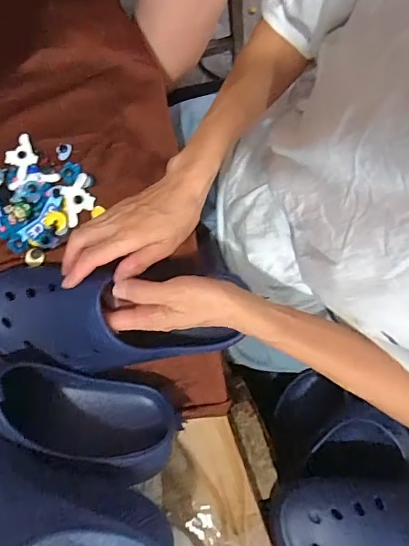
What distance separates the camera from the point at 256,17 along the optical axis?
1233 mm

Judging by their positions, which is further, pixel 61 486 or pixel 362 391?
pixel 362 391

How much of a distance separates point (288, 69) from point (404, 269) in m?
0.264

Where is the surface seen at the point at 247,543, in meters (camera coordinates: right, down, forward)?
(0.037, 0.264, 0.481)

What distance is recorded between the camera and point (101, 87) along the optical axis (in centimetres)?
49.5

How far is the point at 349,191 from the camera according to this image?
30.5 centimetres

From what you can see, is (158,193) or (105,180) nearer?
(158,193)

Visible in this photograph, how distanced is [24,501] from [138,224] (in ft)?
0.757

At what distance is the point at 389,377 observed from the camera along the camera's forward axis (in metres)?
0.390

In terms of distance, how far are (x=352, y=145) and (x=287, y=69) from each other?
205 mm

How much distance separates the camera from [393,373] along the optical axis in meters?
0.390

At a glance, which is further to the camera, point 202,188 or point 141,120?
point 141,120

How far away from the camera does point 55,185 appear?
0.476 metres

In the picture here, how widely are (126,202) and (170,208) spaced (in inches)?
1.77

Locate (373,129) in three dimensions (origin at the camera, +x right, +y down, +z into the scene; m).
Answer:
(0.095, -0.084, 0.245)

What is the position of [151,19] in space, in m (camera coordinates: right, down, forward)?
(-0.081, -0.390, 0.589)

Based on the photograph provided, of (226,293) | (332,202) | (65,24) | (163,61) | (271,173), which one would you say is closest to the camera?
(332,202)

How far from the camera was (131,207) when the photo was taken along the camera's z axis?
0.391 metres

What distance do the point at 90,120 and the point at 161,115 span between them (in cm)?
8.9

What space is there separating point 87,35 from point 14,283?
323 mm

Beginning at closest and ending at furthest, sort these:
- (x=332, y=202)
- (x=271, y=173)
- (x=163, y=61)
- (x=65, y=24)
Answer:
(x=332, y=202) → (x=271, y=173) → (x=65, y=24) → (x=163, y=61)

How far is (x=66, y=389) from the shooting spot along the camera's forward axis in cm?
44.6

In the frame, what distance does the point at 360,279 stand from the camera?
0.985 feet
